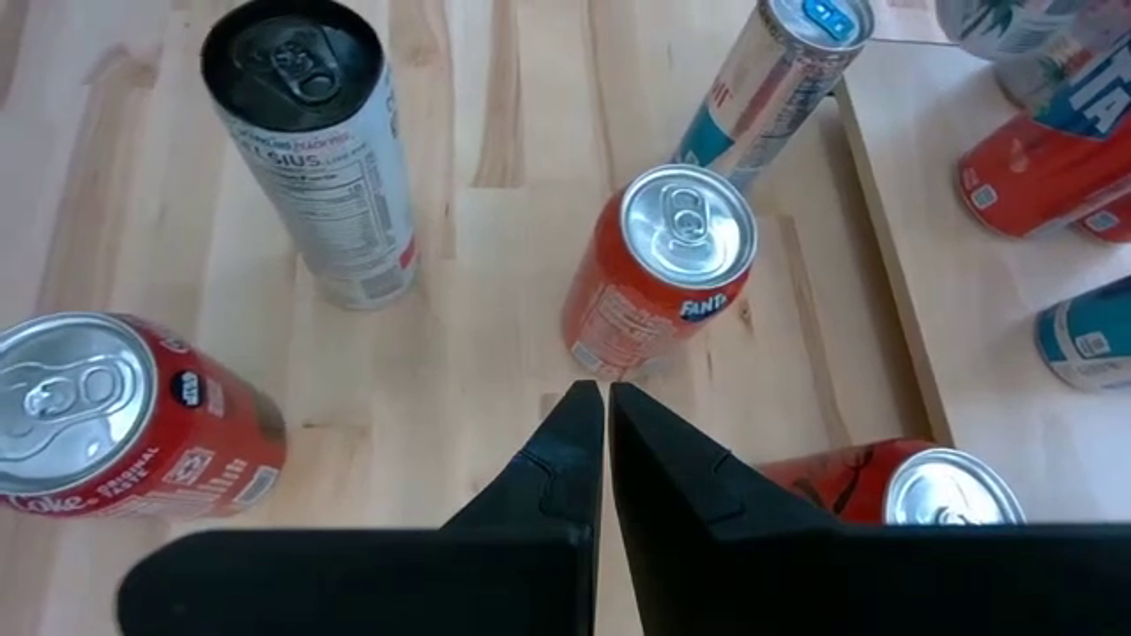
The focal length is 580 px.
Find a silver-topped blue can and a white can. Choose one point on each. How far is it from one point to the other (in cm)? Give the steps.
Silver-topped blue can: at (803, 36), depth ≈ 25.0 cm
White can: at (292, 55), depth ≈ 18.1 cm
Offset in the image plane ≈ 19.6 cm
Depth offset = 25.0 - 18.1 = 6.9 cm
Distance = sqrt(offset in the image plane^2 + depth offset^2) = sqrt(19.6^2 + 6.9^2) = 20.8 cm
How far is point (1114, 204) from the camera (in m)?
0.321
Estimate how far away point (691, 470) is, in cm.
7.0
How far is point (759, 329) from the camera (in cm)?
34.5
